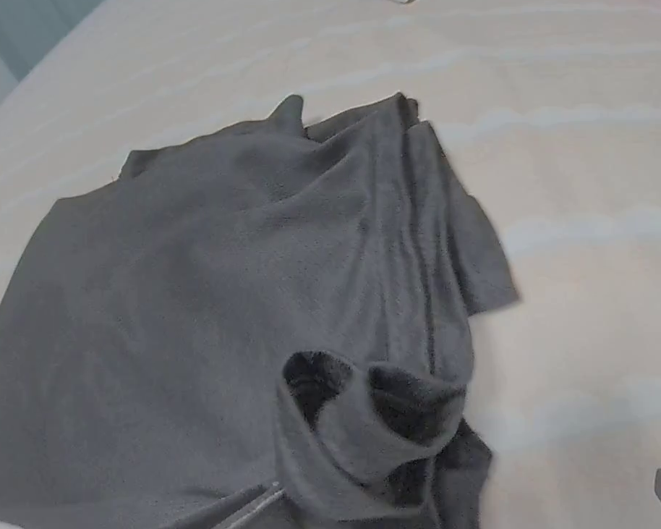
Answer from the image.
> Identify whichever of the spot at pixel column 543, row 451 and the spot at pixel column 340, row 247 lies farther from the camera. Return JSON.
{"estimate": "spot at pixel column 340, row 247"}
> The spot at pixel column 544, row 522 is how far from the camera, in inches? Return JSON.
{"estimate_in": 3.4}
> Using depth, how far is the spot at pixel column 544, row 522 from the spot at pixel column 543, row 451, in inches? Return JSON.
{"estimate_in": 0.9}
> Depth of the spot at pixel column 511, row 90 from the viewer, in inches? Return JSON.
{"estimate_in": 7.5}
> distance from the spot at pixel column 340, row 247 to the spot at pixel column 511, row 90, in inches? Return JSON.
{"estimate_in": 5.5}
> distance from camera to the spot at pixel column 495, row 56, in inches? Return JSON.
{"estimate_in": 8.5}
